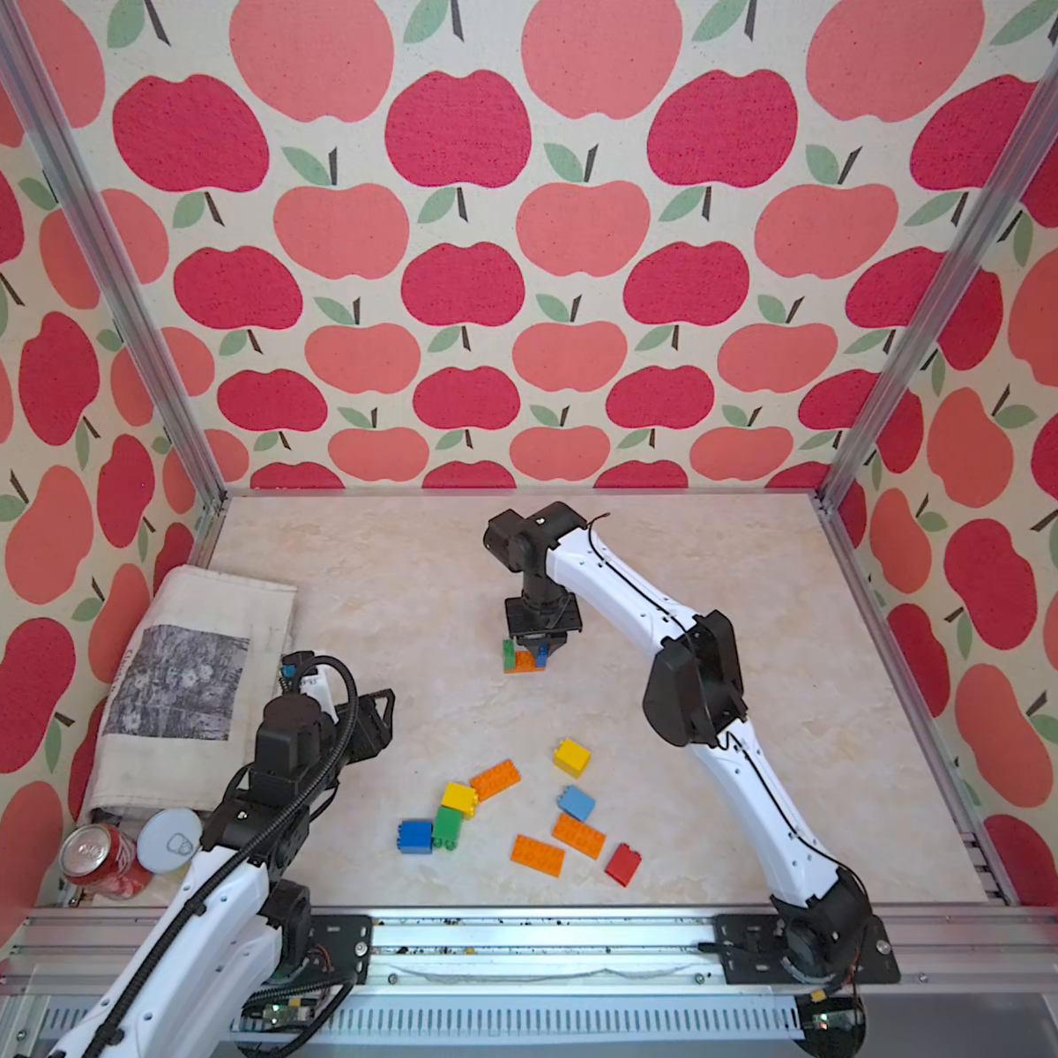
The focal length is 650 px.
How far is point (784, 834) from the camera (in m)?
0.657
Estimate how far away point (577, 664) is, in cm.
100.0
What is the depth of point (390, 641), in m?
1.045
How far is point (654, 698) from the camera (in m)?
0.670
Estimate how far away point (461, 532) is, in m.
1.181
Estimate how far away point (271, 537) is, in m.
1.179
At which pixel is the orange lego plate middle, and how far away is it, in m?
(569, 830), 0.834 m
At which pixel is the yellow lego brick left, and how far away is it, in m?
(463, 798), 0.844 m
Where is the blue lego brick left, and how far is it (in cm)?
(413, 837), 81.4 cm
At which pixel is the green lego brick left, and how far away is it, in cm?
(447, 822), 83.2 cm
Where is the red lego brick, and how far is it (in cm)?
(623, 864), 80.6 cm
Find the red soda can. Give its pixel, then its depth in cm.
(116, 859), 73.0 cm
